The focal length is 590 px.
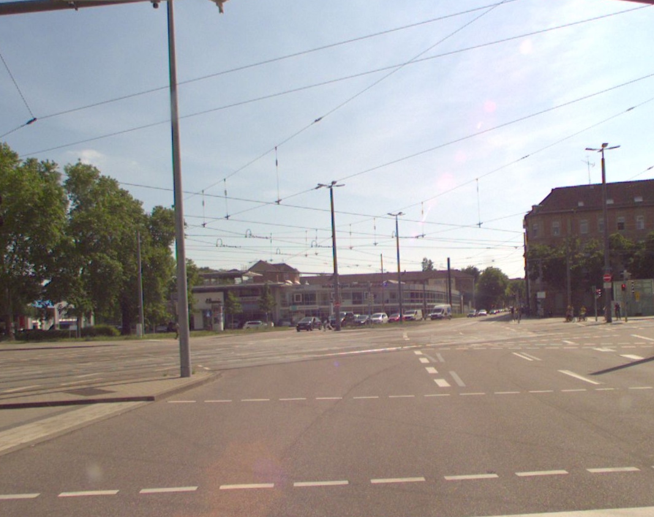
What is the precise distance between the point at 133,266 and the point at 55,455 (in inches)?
2517

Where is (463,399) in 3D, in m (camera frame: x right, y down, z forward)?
(2.47, 2.50, 10.32)

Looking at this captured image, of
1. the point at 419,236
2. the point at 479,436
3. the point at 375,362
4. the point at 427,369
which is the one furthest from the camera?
the point at 419,236

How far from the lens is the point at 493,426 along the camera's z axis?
781 cm

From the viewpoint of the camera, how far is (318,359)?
2023cm

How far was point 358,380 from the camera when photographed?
1411 cm

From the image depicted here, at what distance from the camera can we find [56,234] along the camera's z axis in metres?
60.0

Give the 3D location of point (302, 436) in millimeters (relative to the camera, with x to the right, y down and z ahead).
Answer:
(-288, 2260, 7479)

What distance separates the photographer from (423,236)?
3171 centimetres

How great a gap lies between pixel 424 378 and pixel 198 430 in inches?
289

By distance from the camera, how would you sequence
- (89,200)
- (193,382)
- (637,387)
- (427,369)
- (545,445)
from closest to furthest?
(545,445), (637,387), (193,382), (427,369), (89,200)

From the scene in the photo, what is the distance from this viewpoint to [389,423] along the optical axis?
326 inches

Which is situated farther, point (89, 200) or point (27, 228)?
point (89, 200)

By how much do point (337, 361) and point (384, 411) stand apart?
10142 mm

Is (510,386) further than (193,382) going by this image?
No

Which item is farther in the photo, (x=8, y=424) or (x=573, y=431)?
(x=8, y=424)

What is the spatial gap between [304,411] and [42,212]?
5607cm

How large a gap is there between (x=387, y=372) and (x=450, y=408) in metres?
6.45

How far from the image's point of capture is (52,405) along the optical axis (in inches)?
439

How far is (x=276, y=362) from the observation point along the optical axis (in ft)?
64.6

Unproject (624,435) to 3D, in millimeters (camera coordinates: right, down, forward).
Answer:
(3694, 2148, 6926)

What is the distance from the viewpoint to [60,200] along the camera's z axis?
66.7m

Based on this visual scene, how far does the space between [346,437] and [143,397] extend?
17.5ft
